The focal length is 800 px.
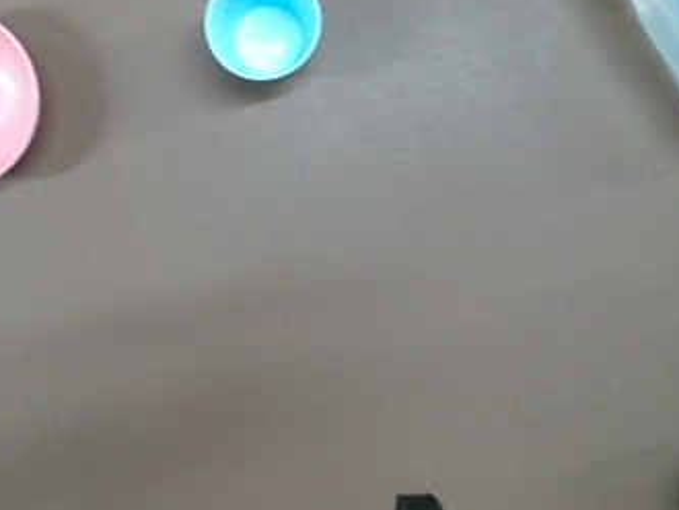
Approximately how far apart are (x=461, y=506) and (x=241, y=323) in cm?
22.0

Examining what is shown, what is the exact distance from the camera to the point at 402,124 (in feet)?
2.00

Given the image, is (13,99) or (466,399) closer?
(13,99)

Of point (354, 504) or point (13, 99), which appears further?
point (354, 504)

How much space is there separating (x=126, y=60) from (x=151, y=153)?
7.5cm

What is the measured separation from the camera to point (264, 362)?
0.62 metres

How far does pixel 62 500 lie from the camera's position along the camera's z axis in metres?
0.63

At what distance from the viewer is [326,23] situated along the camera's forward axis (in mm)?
599

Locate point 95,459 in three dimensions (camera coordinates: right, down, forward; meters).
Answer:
(-0.197, 0.166, 0.630)

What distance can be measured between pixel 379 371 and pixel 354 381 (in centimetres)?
2.1

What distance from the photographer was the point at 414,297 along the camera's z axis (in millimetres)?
623

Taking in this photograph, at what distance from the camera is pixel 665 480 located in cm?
64.4

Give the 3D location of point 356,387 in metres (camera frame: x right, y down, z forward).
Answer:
(0.011, 0.102, 0.629)

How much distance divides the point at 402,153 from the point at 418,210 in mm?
45

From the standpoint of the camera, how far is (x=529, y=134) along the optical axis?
0.61 metres

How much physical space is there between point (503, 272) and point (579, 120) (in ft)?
0.41

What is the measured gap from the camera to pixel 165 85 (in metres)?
0.60

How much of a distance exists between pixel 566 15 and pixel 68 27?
0.38 metres

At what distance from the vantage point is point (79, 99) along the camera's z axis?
0.60 metres

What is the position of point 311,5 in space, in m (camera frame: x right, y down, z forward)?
(-0.019, -0.170, 0.536)
